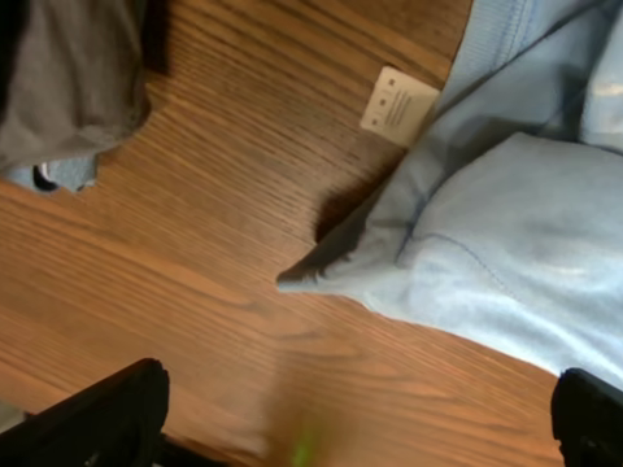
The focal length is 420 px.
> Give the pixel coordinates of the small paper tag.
(399, 107)
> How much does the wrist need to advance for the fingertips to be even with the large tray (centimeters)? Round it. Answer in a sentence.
I can't answer that: there isn't a large tray in the photo.
